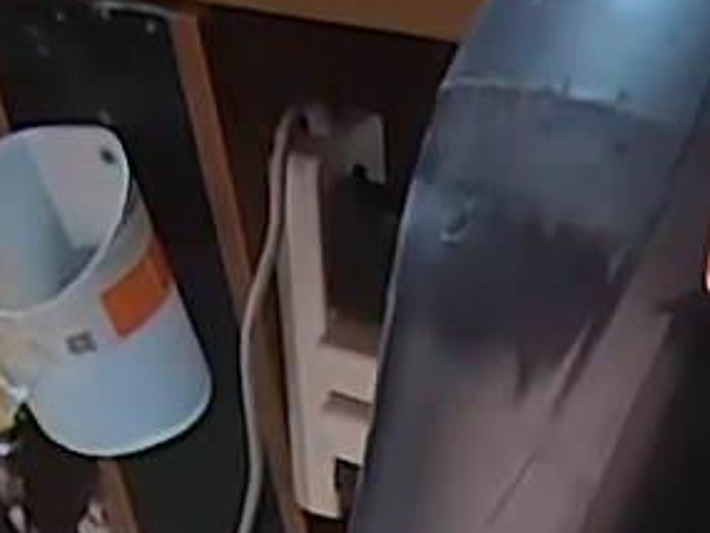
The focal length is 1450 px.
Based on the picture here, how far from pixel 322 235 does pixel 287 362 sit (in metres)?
0.079

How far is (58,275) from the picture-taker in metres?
0.758

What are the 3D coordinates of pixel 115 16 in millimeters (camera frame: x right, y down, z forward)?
(-109, -114, 669)

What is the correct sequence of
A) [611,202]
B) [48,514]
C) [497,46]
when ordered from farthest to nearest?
[48,514], [497,46], [611,202]

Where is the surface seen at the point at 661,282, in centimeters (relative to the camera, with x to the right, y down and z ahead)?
(4.8, 0.3, 22.2)

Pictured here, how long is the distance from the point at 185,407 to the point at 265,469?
0.279 feet

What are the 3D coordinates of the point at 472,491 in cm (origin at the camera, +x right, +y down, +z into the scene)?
(1.9, 3.7, 23.5)

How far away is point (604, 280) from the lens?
0.224 metres

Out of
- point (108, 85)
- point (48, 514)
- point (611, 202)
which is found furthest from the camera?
point (48, 514)

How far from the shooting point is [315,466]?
804 millimetres

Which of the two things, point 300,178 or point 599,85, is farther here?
point 300,178

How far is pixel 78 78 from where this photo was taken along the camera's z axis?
69.9cm

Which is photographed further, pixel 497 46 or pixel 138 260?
pixel 138 260

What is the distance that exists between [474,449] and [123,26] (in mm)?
476

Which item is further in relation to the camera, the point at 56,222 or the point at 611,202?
the point at 56,222

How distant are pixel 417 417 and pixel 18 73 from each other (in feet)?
1.695

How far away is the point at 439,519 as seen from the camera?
237 mm

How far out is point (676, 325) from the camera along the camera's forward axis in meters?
0.220

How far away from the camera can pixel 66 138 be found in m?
0.721

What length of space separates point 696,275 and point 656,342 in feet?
0.040

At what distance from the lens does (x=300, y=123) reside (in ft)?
2.408

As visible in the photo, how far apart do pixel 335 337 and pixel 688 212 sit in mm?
531

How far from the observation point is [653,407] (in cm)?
22.5
